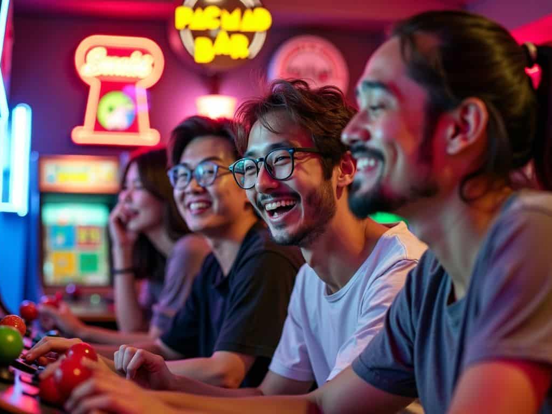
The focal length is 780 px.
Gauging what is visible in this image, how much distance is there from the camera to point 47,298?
4157mm

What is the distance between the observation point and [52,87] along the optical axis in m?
7.42

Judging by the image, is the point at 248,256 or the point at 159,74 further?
the point at 159,74

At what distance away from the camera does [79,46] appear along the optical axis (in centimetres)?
724

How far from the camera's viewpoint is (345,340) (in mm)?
2140

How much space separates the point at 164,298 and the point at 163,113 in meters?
4.01

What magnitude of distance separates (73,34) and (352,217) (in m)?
5.97

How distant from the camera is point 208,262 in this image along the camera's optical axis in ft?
10.5

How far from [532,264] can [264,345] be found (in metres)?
1.55

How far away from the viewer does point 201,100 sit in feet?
24.3

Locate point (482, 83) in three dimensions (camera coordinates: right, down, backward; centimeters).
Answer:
(34, -20, -127)

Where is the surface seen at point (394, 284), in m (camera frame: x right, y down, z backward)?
(0.29, 0.19, -1.90)

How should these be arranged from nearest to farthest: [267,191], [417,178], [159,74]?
1. [417,178]
2. [267,191]
3. [159,74]

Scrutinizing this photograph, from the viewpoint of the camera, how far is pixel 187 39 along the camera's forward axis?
6.91m

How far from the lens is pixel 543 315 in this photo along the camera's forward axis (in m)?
1.05

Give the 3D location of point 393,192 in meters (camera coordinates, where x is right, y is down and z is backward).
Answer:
(0.20, -0.02, -1.30)

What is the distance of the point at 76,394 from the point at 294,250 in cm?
164

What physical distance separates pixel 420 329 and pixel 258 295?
3.82 feet

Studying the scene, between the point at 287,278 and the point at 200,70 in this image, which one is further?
the point at 200,70

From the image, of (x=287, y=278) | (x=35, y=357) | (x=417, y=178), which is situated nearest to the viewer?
(x=417, y=178)

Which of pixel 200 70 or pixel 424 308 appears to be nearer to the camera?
pixel 424 308

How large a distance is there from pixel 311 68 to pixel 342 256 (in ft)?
19.0

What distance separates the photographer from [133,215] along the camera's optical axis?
15.2 feet
